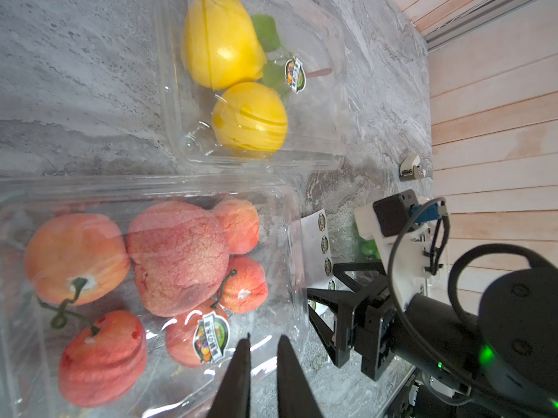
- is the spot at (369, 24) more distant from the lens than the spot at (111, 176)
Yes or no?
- yes
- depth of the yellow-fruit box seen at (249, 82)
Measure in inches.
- 7.1 inches
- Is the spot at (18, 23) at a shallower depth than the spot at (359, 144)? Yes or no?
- yes
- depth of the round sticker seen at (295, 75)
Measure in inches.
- 6.8 inches
